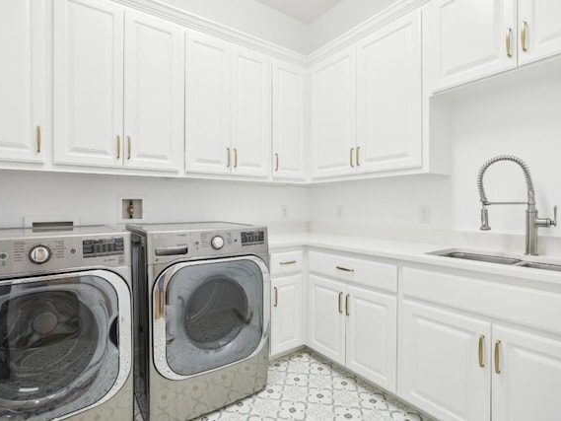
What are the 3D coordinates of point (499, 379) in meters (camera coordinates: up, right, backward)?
(-0.71, 0.91, -1.37)

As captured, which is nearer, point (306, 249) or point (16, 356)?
point (16, 356)

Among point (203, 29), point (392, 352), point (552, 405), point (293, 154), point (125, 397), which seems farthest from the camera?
point (293, 154)

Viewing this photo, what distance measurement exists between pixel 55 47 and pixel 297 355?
2422 millimetres

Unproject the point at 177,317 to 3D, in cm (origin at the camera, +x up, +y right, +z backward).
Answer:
(-54, -52, -160)

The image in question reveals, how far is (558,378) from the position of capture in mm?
1229

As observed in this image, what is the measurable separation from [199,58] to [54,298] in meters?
1.62

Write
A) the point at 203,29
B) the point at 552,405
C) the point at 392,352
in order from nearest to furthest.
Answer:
the point at 552,405
the point at 392,352
the point at 203,29

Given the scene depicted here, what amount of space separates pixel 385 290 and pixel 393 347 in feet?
1.00

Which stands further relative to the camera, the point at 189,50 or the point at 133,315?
the point at 189,50

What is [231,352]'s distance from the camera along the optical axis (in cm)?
179

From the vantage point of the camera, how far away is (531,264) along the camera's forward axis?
1.57 metres

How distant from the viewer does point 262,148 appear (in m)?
2.41

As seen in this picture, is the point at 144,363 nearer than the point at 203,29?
Yes

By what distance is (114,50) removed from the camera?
177 centimetres

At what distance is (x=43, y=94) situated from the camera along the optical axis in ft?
5.18

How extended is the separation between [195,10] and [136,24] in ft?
2.46

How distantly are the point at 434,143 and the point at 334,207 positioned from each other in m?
1.08

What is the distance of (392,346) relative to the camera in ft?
5.80

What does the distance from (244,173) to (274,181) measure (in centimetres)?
29

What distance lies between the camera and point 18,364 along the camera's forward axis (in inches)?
49.3

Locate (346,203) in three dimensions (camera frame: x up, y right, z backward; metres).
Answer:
(0.06, 0.56, -2.75)

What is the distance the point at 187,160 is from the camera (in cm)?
205
